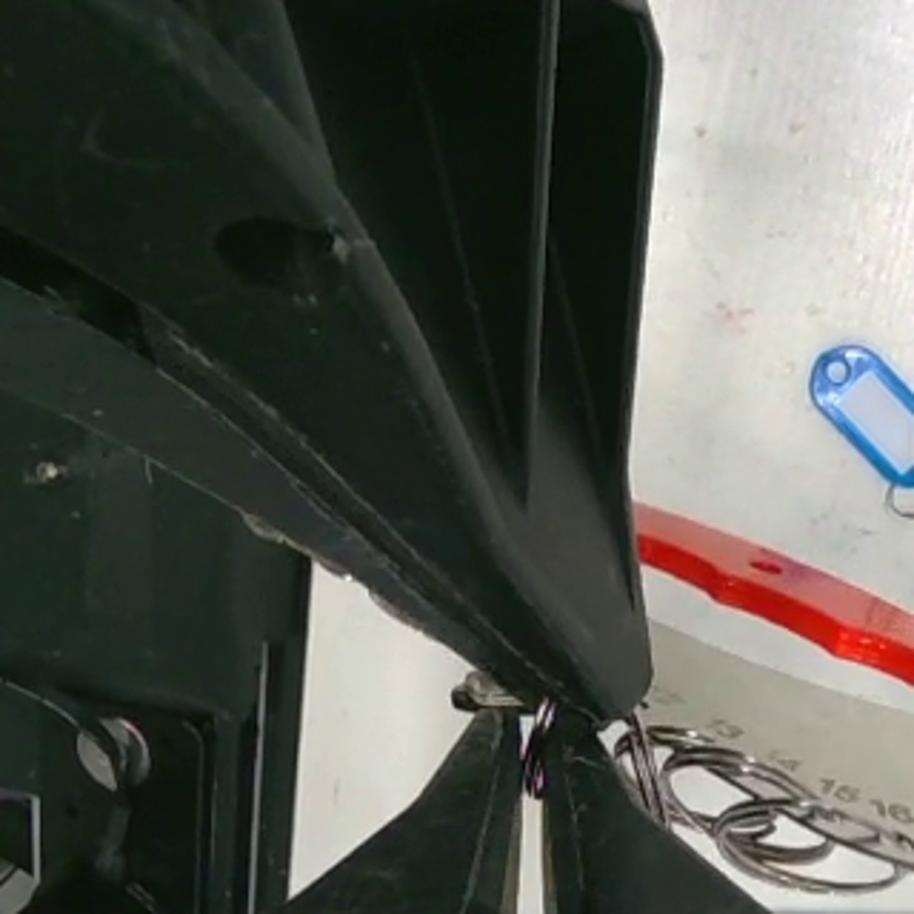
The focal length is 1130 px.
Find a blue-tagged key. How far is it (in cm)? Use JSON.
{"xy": [855, 389], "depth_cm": 32.8}
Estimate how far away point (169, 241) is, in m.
0.07
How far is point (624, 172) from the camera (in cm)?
12.3
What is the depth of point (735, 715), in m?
0.15
